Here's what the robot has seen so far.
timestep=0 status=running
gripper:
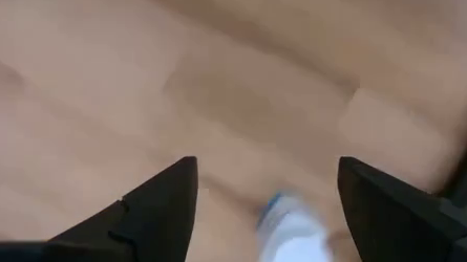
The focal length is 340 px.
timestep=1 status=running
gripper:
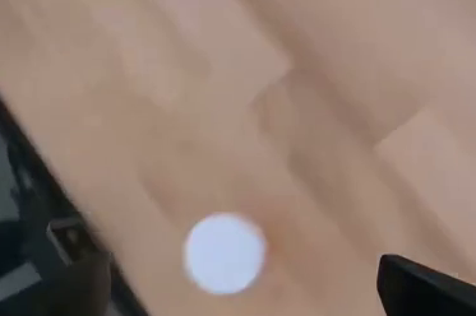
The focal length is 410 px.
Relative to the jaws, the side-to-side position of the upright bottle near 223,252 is 0.003 m left.
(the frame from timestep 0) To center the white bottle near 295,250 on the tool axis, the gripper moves 0.026 m right and 0.111 m down.
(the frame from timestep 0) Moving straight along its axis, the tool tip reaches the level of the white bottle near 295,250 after 0.083 m.
